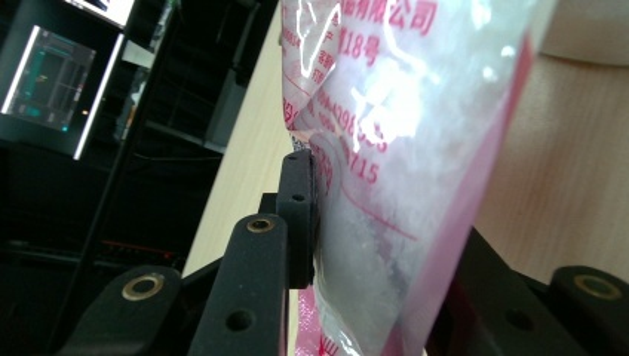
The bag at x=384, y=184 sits 64 mm from the camera.
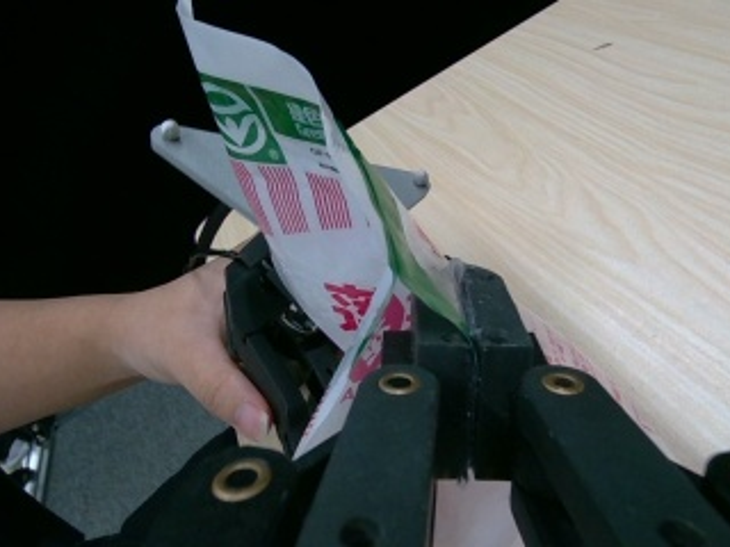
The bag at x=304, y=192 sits 109 mm from the camera.
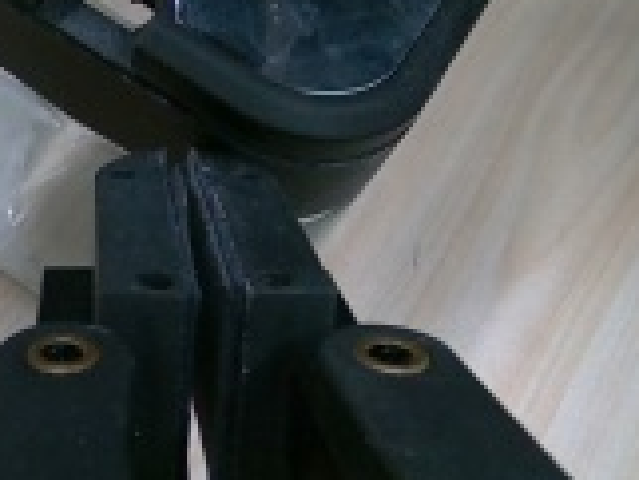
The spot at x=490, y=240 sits 212 mm from the camera.
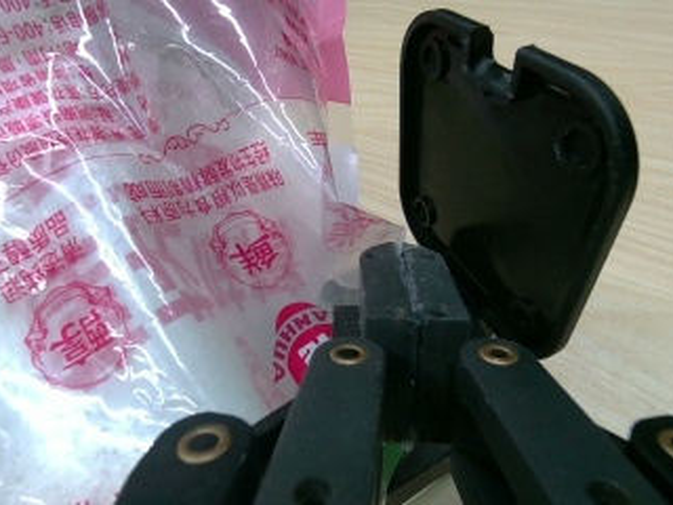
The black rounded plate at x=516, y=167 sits 98 mm from the camera.
